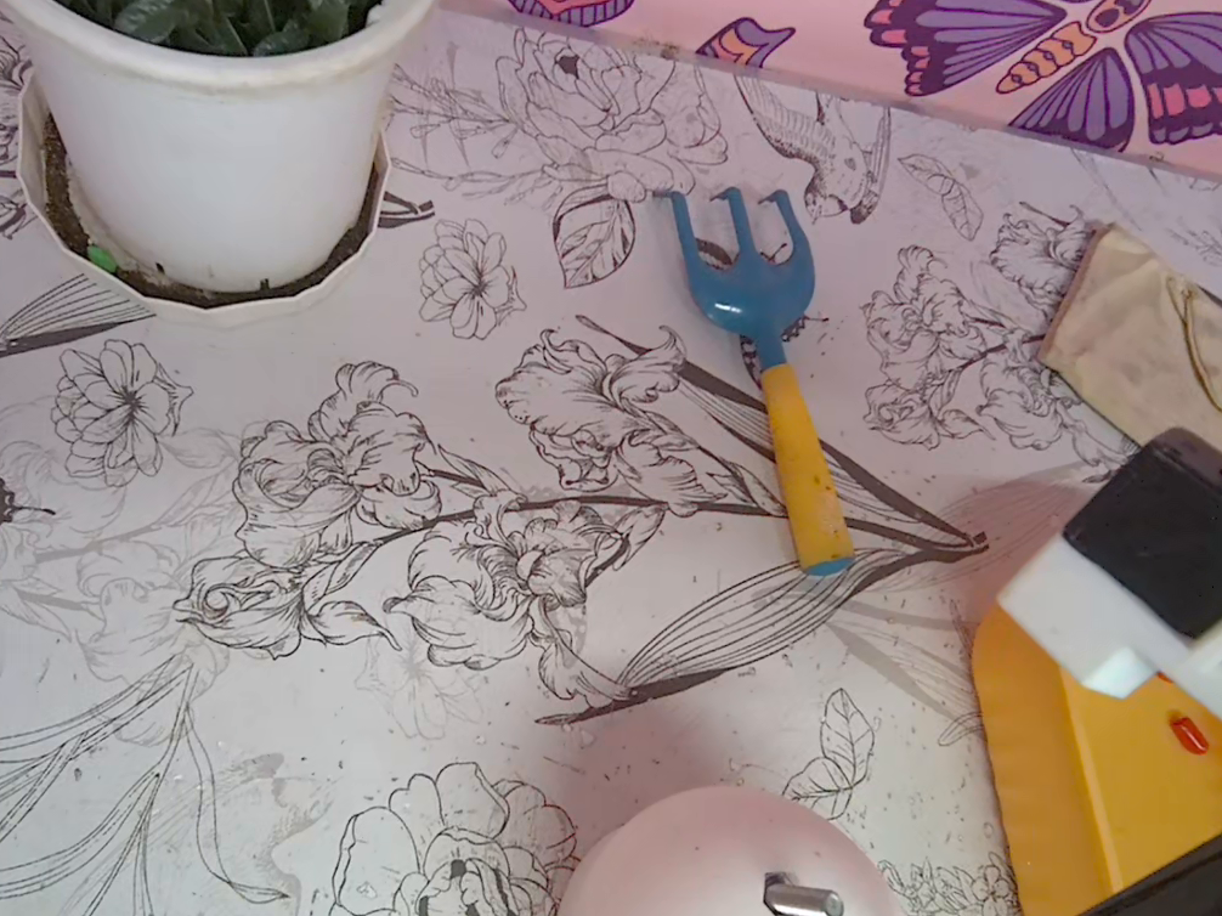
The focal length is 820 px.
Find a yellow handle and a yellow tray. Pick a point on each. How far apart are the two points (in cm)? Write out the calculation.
Yellow handle: pixel (809, 493), depth ≈ 40.3 cm
Yellow tray: pixel (1174, 797), depth ≈ 42.2 cm
Difference across the image ≈ 24.6 cm
Depth difference = 42.2 - 40.3 = 1.9 cm
Straight-line distance = √(difference across the image² + depth difference²) = √(24.6² + 1.9²) = 24.7 cm
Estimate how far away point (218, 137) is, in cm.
28.0
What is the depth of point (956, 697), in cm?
41.3
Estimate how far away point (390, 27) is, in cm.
26.9
